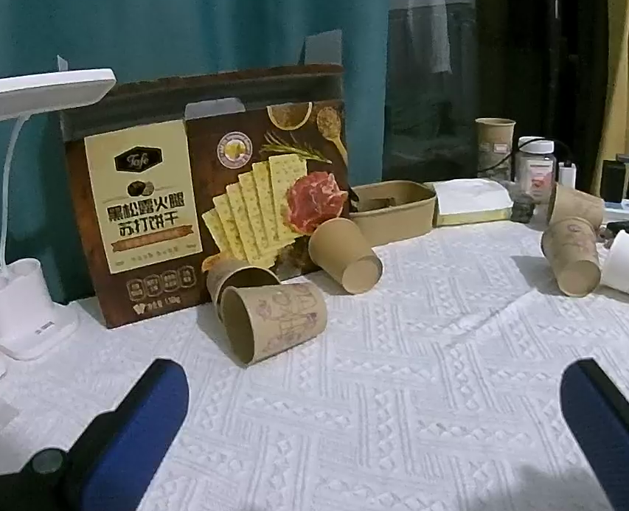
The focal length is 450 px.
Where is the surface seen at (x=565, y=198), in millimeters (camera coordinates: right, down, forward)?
(376, -83, 604)

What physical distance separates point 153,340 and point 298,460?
0.230 m

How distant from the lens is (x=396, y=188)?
2.417ft

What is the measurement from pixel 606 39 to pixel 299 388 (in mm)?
1145

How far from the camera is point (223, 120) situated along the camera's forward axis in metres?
0.471

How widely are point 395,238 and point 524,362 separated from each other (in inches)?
12.28

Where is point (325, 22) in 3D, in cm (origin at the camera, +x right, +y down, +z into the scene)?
(0.8, -32.6, 57.9)

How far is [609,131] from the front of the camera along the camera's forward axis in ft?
3.075

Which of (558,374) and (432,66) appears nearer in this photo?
(558,374)

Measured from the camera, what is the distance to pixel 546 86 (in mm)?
1119

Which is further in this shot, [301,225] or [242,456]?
[301,225]

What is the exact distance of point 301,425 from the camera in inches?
13.58

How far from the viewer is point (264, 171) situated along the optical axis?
0.515 meters

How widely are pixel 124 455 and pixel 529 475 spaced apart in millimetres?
287

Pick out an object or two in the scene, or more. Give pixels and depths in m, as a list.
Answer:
- brown tray (394, 211): 0.637 m
- brown printed cup (275, 324): 0.401 m
- white tablecloth (378, 430): 0.331 m
- cracker box (209, 195): 0.493 m
- plain brown cup (346, 255): 0.521 m
- white desk lamp (19, 304): 0.443 m

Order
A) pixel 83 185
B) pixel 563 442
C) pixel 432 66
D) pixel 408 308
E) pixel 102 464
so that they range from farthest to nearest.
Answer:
pixel 432 66, pixel 408 308, pixel 83 185, pixel 563 442, pixel 102 464

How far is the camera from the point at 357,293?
531mm

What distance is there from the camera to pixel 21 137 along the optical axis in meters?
0.469
